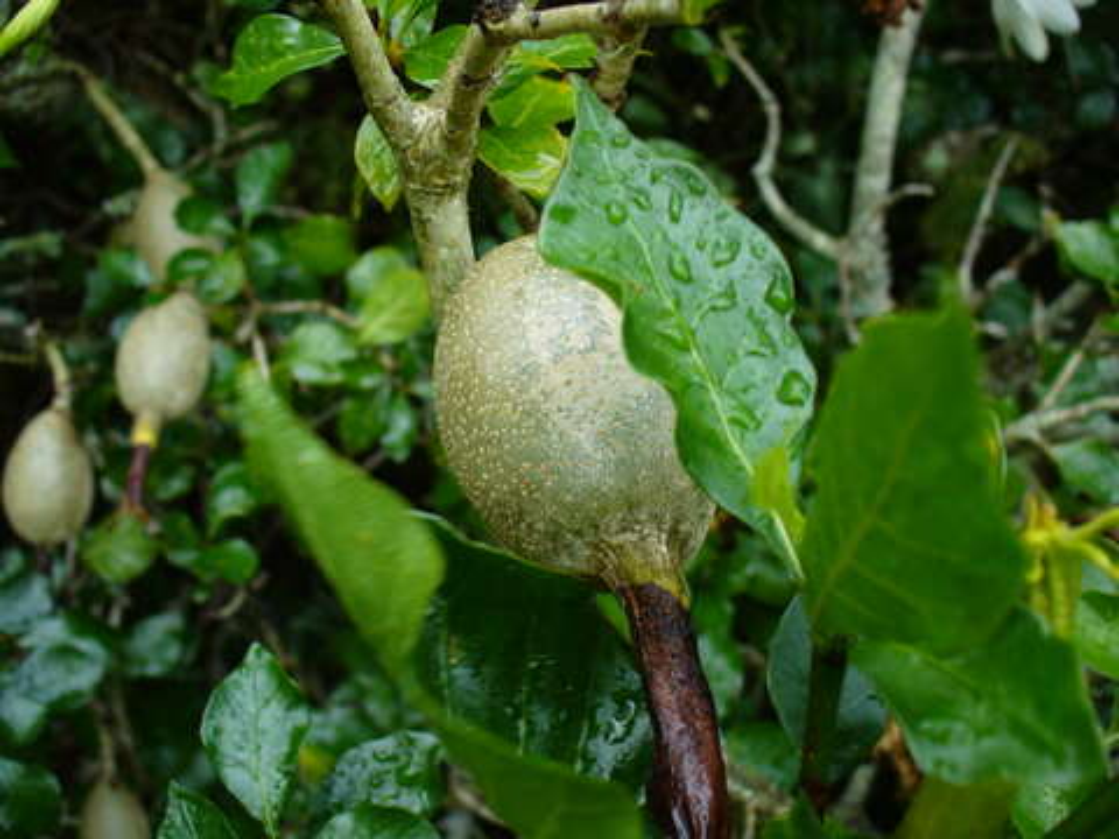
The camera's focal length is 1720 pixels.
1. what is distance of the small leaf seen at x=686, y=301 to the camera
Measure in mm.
320mm
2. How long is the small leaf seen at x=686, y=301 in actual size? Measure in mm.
98mm
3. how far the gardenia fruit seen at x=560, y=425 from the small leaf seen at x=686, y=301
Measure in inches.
1.3in
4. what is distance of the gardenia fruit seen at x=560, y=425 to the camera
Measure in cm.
31.9cm
